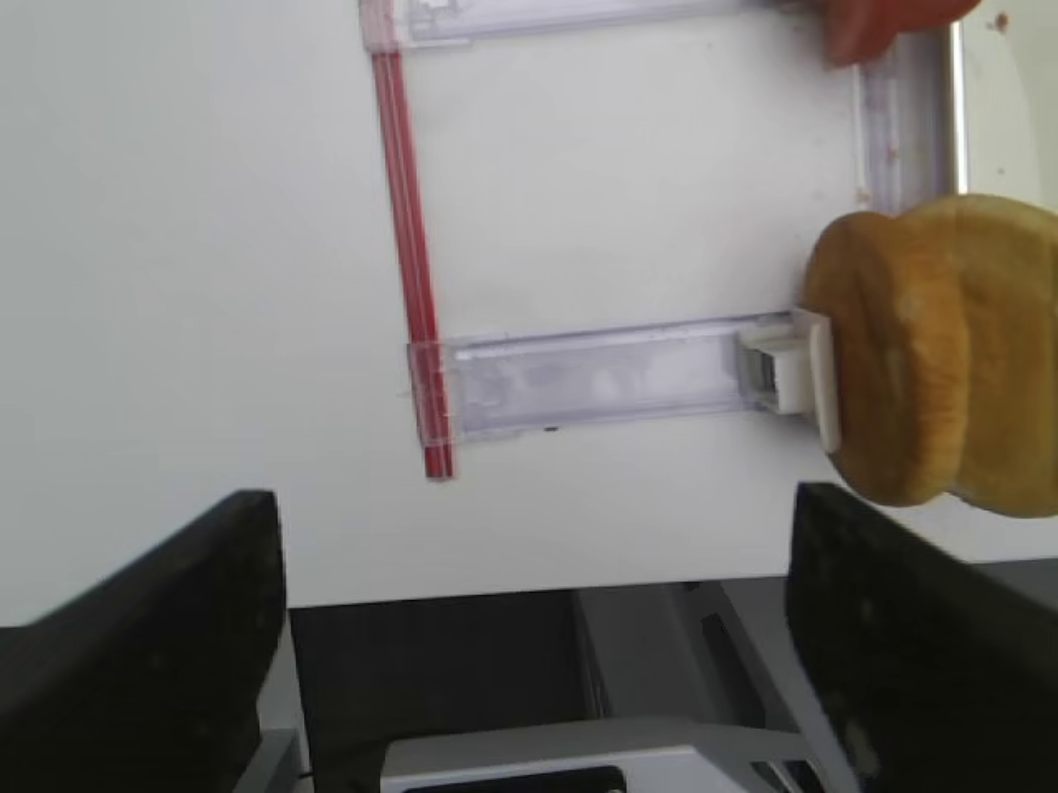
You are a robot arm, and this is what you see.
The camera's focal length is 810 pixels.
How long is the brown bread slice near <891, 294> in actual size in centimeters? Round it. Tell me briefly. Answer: around 8 centimeters
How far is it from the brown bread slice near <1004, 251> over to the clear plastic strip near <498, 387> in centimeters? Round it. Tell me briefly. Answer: About 17 centimeters.
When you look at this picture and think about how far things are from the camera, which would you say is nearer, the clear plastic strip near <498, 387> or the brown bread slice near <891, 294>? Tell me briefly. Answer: That would be the brown bread slice.
